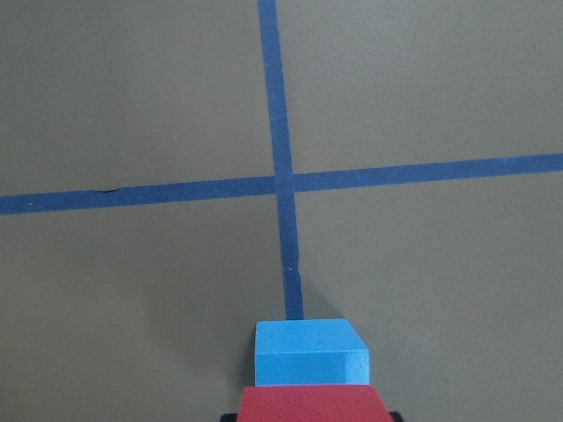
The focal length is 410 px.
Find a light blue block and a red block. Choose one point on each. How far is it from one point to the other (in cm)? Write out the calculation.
Light blue block: pixel (302, 352), depth ~ 17.7 cm
Red block: pixel (292, 403), depth ~ 14.0 cm
Offset across the image ~ 0.7 cm
Depth offset = 17.7 - 14.0 = 3.7 cm
Distance = sqrt(offset across the image**2 + depth offset**2) = sqrt(0.7**2 + 3.7**2) = 3.8 cm
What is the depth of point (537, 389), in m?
0.234
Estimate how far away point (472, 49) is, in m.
0.228
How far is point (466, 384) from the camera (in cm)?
23.3
